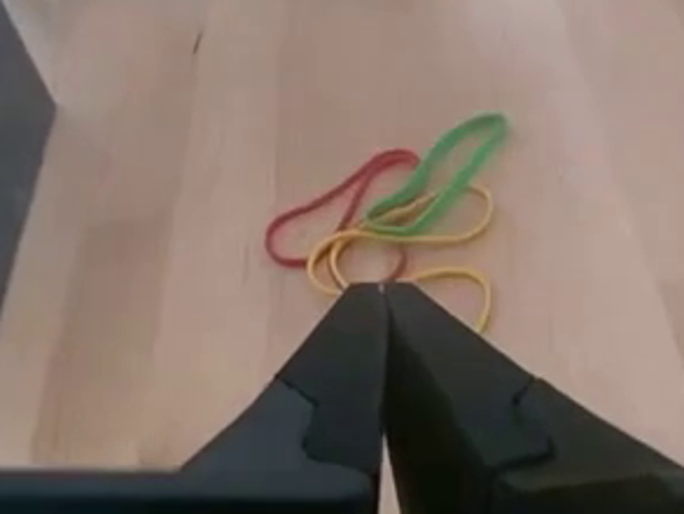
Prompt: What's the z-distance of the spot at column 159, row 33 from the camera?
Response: approx. 43.1 centimeters

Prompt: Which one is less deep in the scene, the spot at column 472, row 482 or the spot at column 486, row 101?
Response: the spot at column 472, row 482

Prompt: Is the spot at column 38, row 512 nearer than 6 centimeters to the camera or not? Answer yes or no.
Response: yes

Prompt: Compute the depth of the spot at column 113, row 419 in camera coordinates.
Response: approx. 28.0 centimeters

